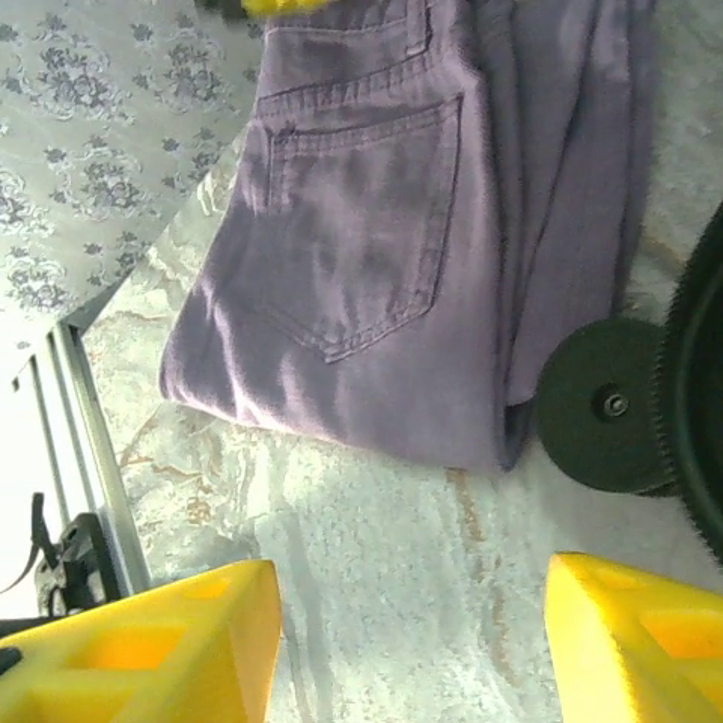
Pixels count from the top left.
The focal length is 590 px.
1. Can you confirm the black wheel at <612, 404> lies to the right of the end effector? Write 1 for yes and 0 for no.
1
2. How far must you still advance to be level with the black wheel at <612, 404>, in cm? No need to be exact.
10 cm
